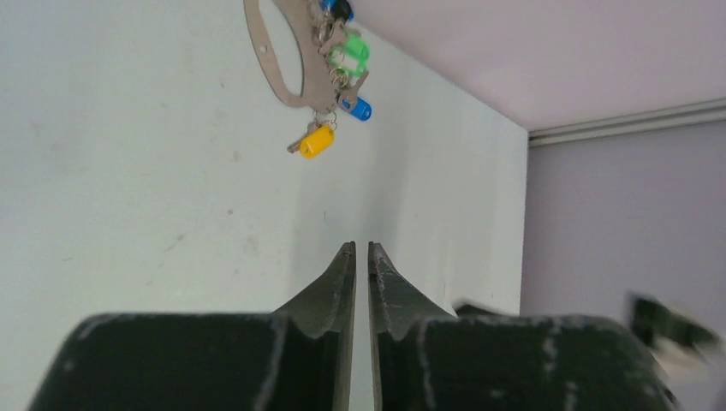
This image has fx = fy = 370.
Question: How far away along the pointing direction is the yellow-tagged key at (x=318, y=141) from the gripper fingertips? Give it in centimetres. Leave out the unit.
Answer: 22.5

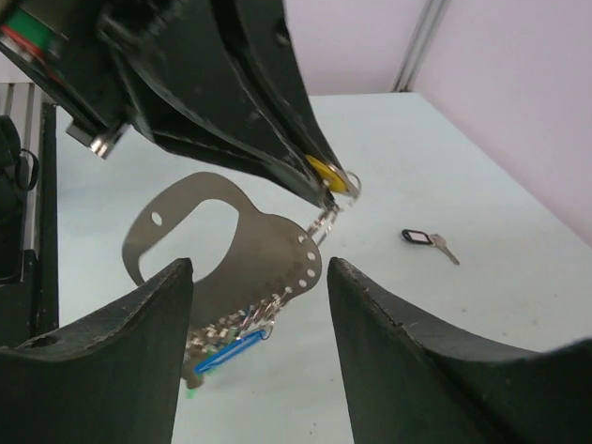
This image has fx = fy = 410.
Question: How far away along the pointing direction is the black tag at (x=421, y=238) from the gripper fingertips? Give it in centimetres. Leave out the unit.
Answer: 23.8

